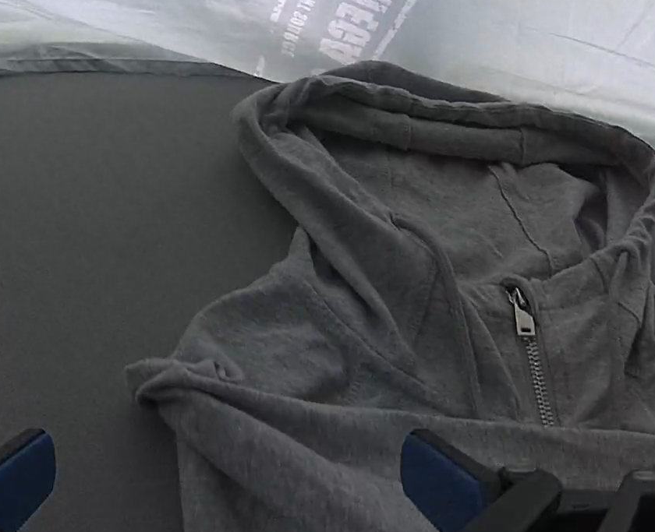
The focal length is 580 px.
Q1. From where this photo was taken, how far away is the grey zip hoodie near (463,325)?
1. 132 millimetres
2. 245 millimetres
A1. 2. 245 millimetres

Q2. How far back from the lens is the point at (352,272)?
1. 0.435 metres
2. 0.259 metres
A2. 2. 0.259 metres

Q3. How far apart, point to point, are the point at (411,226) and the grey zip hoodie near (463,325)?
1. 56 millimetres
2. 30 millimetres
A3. 1. 56 millimetres

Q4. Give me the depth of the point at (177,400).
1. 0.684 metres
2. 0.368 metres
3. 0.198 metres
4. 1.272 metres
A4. 3. 0.198 metres

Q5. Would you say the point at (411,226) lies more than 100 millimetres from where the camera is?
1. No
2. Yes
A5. 2. Yes

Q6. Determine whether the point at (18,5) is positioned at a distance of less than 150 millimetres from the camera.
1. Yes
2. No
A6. 2. No

